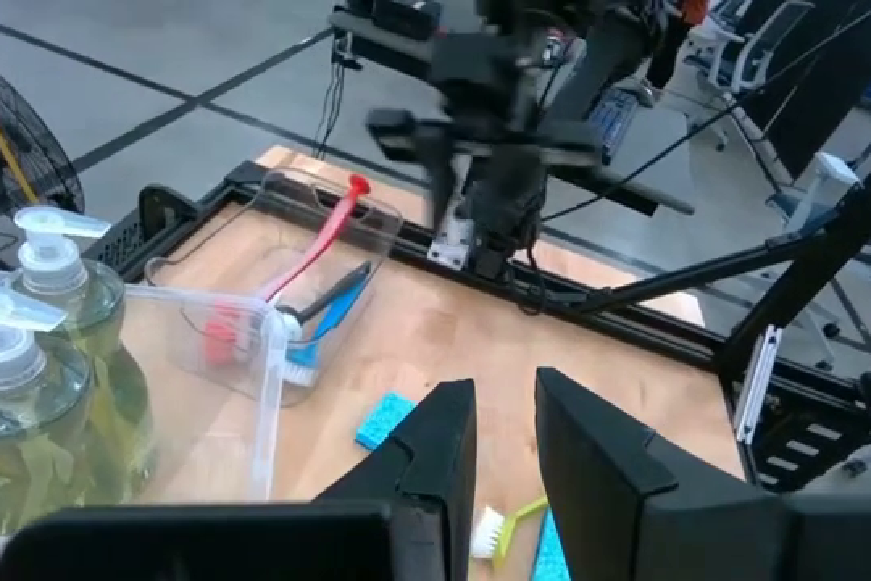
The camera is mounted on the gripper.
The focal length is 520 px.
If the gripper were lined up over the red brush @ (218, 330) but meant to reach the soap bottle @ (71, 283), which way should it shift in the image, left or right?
Left.
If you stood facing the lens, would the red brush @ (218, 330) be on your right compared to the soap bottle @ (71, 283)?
No.
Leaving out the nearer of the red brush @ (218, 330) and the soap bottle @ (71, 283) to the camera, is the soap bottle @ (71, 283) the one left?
No.
